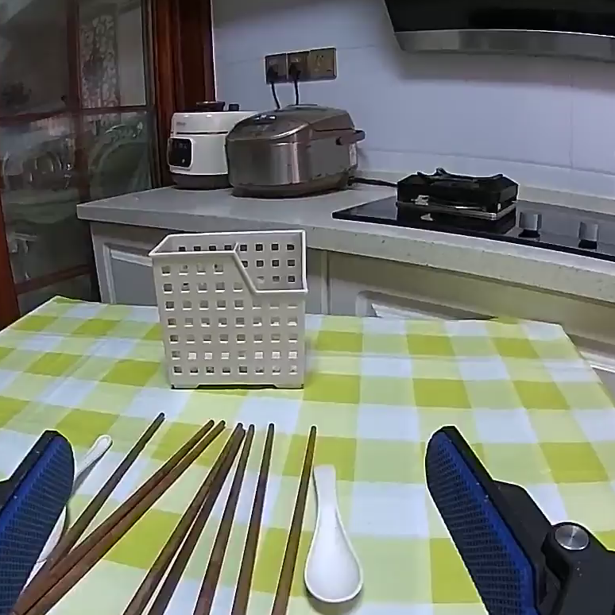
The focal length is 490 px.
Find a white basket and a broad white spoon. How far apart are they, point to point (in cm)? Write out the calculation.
White basket: at (231, 293), depth: about 46.4 cm
Broad white spoon: at (333, 573), depth: about 26.2 cm
Gap across the image: about 18.6 cm
Depth gap = 46.4 - 26.2 = 20.2 cm
Straight-line distance = sqrt(gap across the image^2 + depth gap^2) = sqrt(18.6^2 + 20.2^2) = 27.5 cm
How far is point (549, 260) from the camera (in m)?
0.574
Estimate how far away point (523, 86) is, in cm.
97.8
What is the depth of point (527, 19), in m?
0.818
